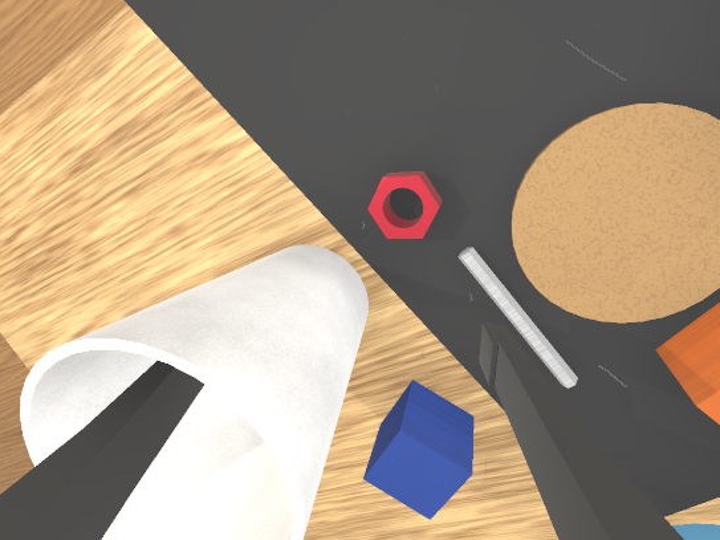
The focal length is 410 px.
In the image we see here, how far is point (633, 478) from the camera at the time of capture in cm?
19.6

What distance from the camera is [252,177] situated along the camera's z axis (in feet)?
0.636

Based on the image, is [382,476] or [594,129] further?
[382,476]

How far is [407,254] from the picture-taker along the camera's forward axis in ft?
0.609

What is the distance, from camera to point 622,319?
0.544 ft

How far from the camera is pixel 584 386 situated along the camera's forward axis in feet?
0.610

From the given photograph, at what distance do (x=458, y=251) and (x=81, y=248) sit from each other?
0.208 meters

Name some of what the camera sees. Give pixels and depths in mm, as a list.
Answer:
- cup [214, 457]: 159 mm
- nut [395, 222]: 173 mm
- block [422, 450]: 179 mm
- coaster [638, 212]: 150 mm

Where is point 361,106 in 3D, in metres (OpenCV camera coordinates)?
(0.001, -0.068, 0.168)

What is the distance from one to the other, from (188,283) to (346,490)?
15.3cm

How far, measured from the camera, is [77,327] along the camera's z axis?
26.3cm

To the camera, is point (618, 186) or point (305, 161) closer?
point (618, 186)

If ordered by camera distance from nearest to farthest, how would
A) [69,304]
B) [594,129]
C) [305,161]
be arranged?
1. [594,129]
2. [305,161]
3. [69,304]

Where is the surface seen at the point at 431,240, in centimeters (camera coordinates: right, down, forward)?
(3.2, -1.3, 18.0)

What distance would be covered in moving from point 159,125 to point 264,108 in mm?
56

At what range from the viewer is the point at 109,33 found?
0.187 meters

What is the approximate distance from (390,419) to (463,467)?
4.4 cm

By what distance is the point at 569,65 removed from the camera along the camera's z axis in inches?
5.60
